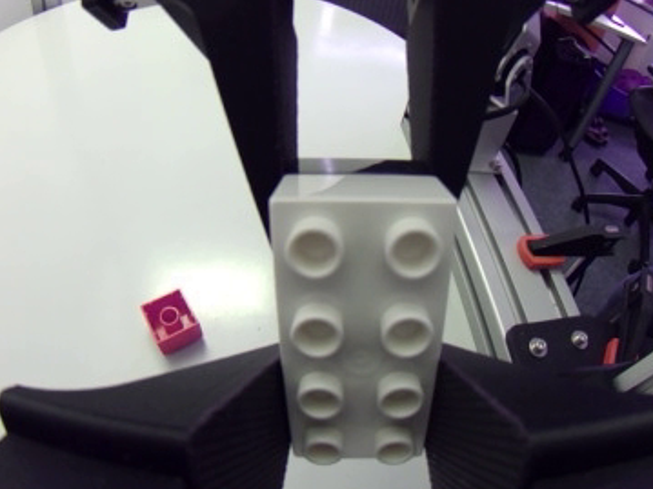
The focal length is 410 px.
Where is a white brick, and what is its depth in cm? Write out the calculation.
Pixel: (359, 335)
Opposite edges: (279, 319), (444, 319)
Size in the image = 444 − 279 = 165 px
Actual size ≈ 3.3 cm
Distance = focal length × actual size ÷ size in the image = 410 × 3.3 ÷ 165 = 8.2 cm
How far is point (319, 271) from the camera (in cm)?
7.5
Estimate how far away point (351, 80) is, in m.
0.501
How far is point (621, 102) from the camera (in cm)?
199.7
